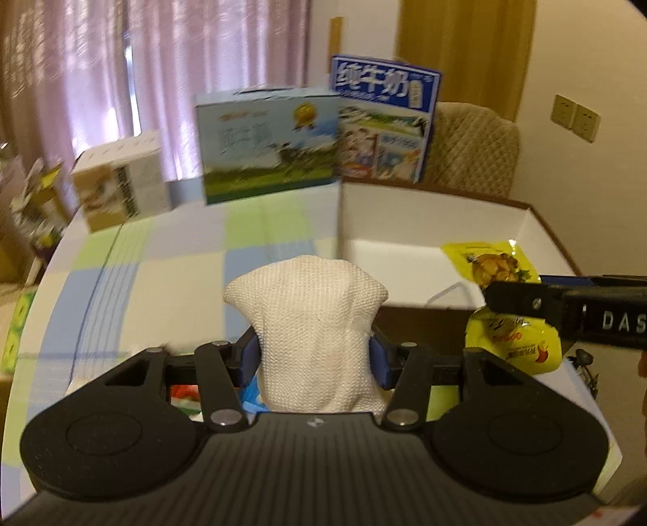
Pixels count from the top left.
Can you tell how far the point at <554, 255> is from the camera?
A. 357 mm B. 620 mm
A
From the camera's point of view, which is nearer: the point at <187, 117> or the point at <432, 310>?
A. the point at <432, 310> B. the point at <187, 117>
A
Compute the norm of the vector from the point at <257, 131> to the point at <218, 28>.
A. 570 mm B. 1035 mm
B
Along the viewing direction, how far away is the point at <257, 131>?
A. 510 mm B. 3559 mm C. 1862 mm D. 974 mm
A
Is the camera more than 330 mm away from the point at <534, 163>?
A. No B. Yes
B
